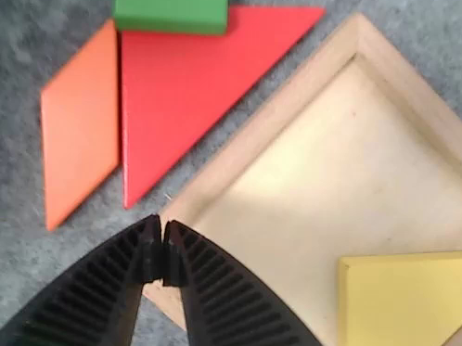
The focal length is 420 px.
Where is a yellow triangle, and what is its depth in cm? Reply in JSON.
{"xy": [404, 308], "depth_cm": 15.6}
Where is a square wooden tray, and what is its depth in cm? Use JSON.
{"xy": [259, 127], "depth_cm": 15.0}
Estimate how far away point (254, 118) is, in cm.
14.9
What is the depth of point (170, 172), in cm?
15.4
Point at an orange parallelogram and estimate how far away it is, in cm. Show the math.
Location: (78, 122)
Endpoints: (41, 125), (118, 124)
Span in the image = √((118 − 41)² + (125 − 124)²) = 77 px
Real span ≈ 2.5 cm
Depth = focal length × real span ÷ span in the image = 420 × 2.5 ÷ 77 = 13.6 cm
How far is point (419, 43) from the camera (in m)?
0.15
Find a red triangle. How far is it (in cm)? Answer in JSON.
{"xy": [195, 80], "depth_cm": 14.0}
